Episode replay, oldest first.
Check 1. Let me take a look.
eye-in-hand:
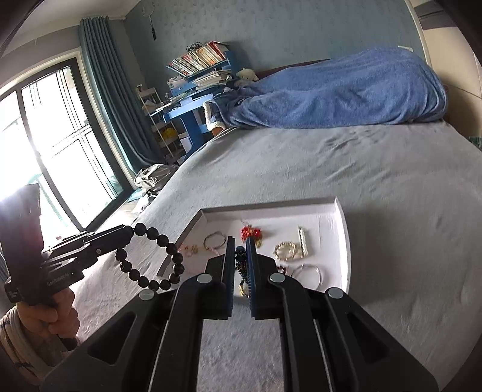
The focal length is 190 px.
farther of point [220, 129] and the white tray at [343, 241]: Point [220, 129]
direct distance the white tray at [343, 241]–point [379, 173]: 26 centimeters
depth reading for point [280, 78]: 100 centimeters
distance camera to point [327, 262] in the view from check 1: 24 centimeters
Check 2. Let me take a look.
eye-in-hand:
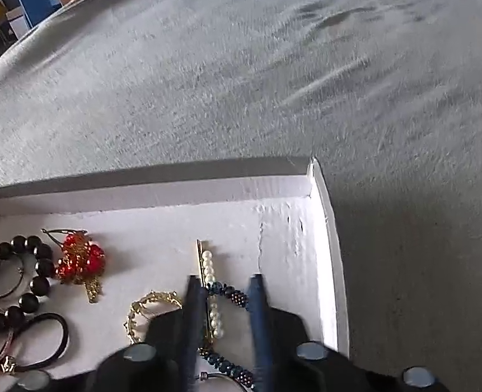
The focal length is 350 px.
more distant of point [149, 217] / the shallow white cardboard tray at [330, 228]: Point [149, 217]
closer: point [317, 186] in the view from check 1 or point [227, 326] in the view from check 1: Point [227, 326] in the view from check 1
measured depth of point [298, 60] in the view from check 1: 124 centimeters
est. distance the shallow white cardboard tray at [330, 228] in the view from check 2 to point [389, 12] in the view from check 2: 44 centimeters
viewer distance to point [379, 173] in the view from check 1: 36 centimeters
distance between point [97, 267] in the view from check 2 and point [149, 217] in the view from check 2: 5 centimeters
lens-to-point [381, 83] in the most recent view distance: 31 centimeters
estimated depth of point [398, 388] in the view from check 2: 6 centimeters
